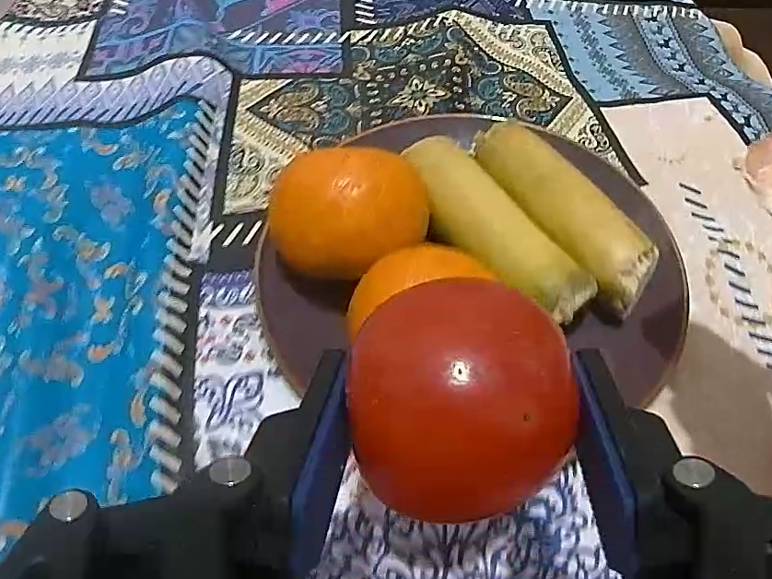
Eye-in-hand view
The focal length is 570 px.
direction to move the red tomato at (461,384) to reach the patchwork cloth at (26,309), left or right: left
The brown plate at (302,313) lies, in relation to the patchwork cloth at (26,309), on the right side of it in the image.
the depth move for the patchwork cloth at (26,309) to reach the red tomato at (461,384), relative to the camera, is closer
